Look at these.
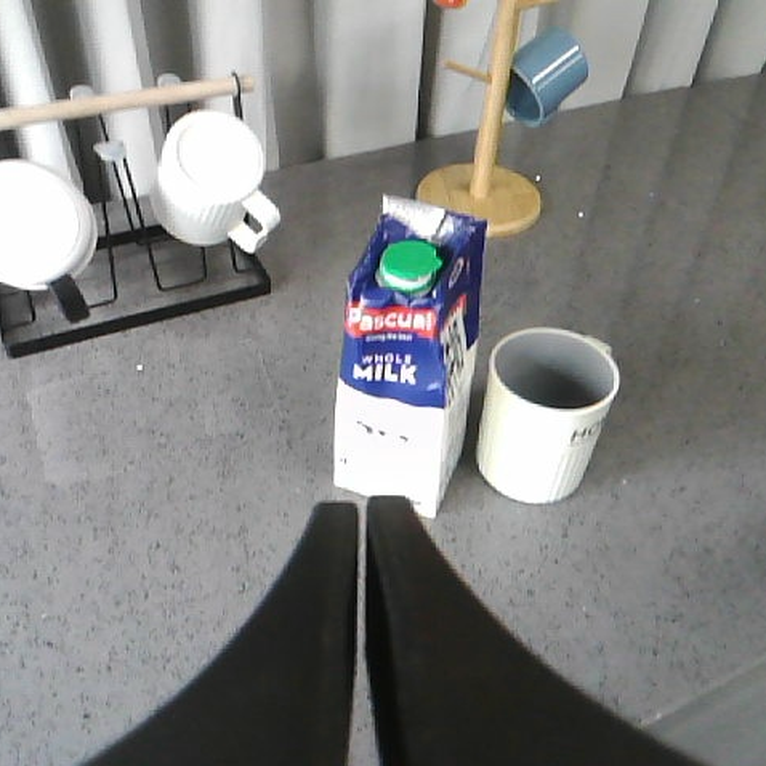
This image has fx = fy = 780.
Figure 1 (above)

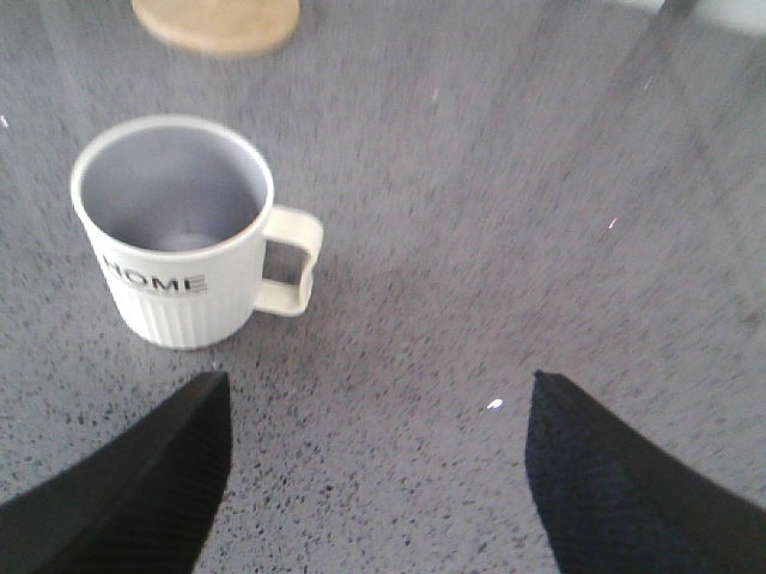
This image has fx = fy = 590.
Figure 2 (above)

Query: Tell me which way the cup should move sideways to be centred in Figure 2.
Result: right
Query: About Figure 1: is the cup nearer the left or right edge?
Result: right
